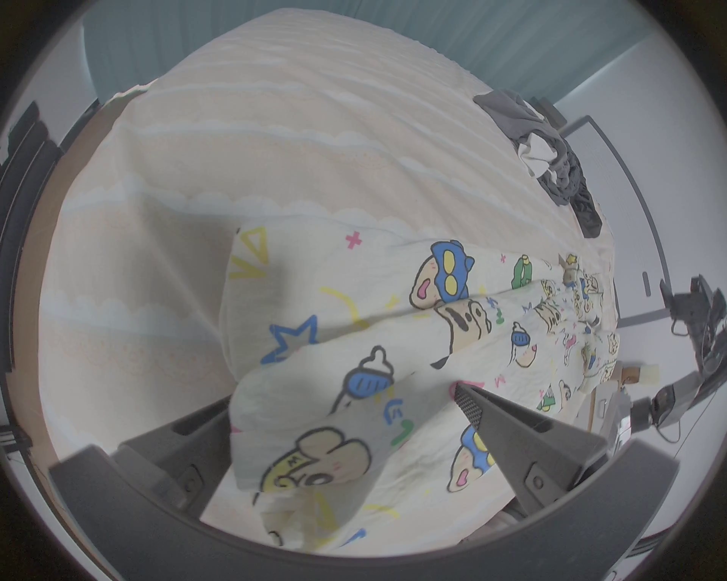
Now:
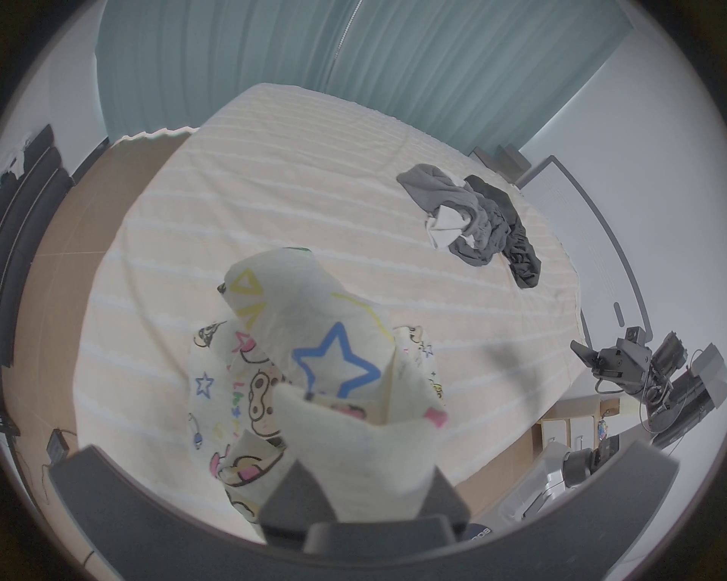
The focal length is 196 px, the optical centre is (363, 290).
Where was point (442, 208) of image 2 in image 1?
[533, 136]
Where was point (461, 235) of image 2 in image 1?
[548, 169]
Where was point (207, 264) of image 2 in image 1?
[293, 122]
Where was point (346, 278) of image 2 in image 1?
[487, 181]
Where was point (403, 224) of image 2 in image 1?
[501, 144]
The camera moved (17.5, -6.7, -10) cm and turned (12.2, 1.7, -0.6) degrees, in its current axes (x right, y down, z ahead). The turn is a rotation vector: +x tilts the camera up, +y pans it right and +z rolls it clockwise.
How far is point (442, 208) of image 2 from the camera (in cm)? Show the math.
Match in image 1: (533, 136)
Lens distortion: too large to triangulate
Depth by eye ≈ 45.2 cm
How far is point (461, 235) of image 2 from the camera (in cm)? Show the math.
Match in image 1: (548, 169)
Lens distortion: too large to triangulate
Depth by eye ≈ 47.4 cm
